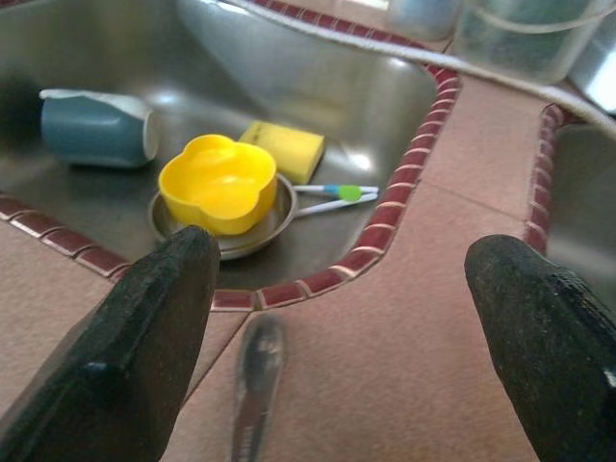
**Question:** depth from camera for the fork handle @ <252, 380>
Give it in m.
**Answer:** The range from the camera to the fork handle @ <252, 380> is 0.138 metres.

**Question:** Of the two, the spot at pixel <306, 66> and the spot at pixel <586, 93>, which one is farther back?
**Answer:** Looking at the spot at pixel <306, 66> and the spot at pixel <586, 93>, the one further back is the spot at pixel <306, 66>.

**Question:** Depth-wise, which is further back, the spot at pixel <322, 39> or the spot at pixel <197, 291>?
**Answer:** Of the pair the spot at pixel <322, 39> and the spot at pixel <197, 291>, the one farther out is the spot at pixel <322, 39>.

